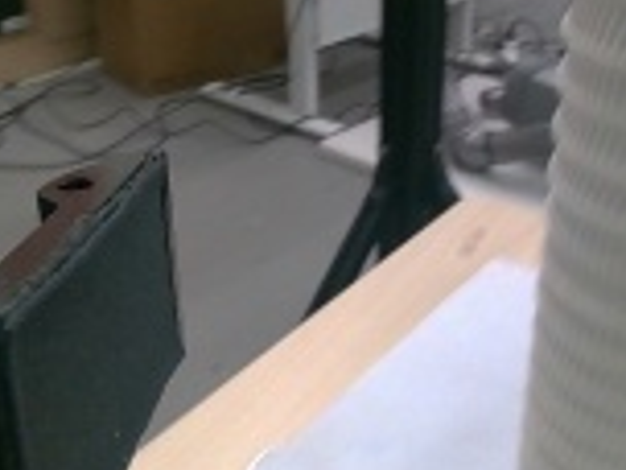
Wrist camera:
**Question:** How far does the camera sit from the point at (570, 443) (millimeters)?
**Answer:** 283 mm

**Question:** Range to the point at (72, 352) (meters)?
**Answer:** 0.074 m

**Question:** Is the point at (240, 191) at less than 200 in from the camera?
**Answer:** yes

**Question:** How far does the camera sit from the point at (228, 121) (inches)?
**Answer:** 98.0 in

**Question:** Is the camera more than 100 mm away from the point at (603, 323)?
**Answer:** yes

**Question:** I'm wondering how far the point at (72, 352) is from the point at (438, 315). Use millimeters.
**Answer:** 519 mm

